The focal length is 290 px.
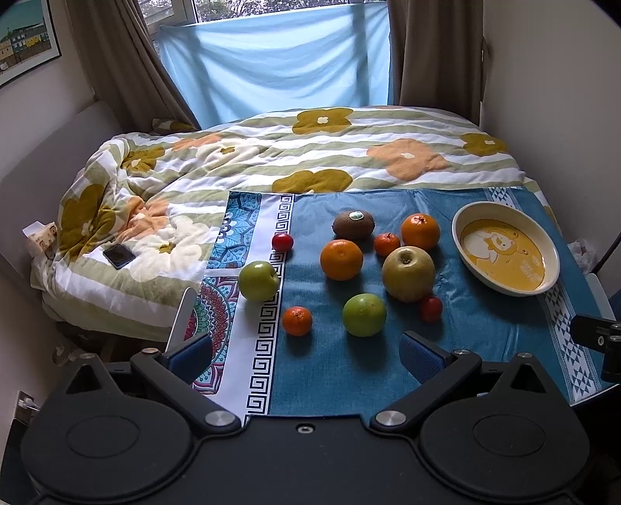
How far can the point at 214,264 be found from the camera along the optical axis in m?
0.461

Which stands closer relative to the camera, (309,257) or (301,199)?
(309,257)

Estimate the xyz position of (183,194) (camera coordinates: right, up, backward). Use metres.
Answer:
(-0.465, 0.285, -1.004)

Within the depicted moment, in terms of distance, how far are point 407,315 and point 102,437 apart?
1.190ft

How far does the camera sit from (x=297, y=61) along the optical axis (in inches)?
53.18

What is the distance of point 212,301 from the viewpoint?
1.367 feet

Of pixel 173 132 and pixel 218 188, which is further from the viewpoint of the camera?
pixel 173 132

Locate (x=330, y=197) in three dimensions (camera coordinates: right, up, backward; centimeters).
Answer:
(4.7, 13.7, -54.4)

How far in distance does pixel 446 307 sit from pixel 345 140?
36.38 inches

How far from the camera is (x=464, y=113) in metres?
1.325

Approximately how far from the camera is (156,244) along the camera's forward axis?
2.733ft

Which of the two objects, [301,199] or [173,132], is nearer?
[301,199]

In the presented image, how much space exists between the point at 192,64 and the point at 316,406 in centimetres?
183.6

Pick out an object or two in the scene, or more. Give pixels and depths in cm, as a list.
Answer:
- counter (334, 381): 32.0 cm
- flowered quilt (311, 155): 103.0 cm
- sticker (356, 215): 44.4 cm
- small red fruit (431, 309): 33.6 cm
- small tangerine (297, 321): 35.0 cm
- dark phone (118, 255): 81.8 cm

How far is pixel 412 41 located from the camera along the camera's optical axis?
3.497ft

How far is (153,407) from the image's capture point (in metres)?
0.060

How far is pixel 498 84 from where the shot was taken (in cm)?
100.0

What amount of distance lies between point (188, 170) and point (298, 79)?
898 millimetres
